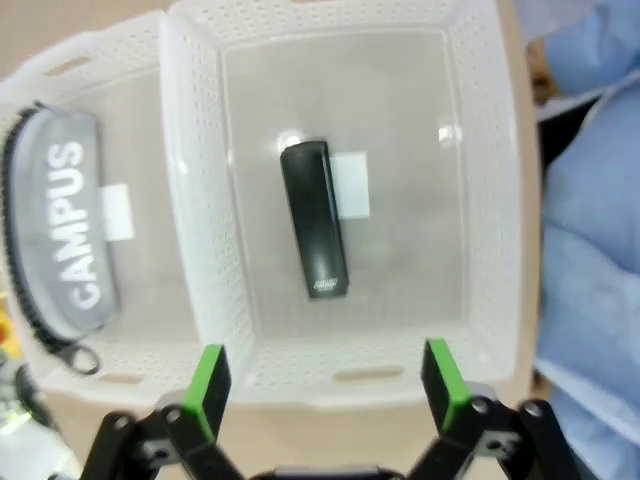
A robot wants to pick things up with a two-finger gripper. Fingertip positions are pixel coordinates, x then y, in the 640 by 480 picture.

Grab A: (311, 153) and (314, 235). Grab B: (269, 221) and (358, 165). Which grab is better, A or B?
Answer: B

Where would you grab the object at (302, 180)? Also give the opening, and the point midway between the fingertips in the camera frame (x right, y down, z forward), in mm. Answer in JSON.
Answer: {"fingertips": [[283, 225], [351, 215]], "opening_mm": 51, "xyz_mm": [-2, -20, 269]}

